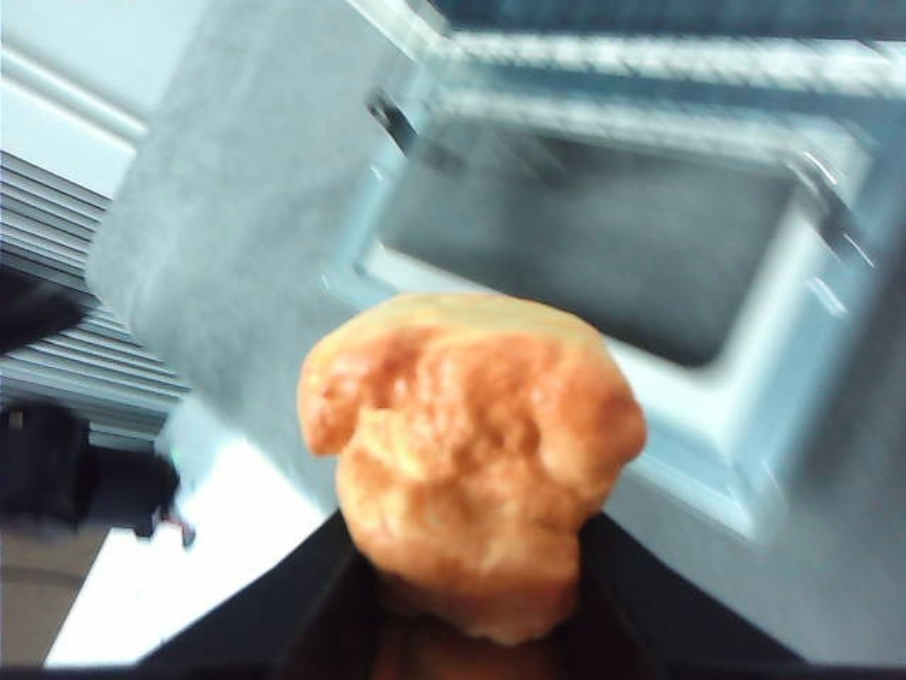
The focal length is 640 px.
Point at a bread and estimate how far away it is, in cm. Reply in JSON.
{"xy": [474, 454], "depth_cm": 8.2}
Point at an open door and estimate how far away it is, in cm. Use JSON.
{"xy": [708, 412], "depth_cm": 27.8}
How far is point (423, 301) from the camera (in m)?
0.103
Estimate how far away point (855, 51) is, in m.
0.225
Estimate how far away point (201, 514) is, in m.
0.487
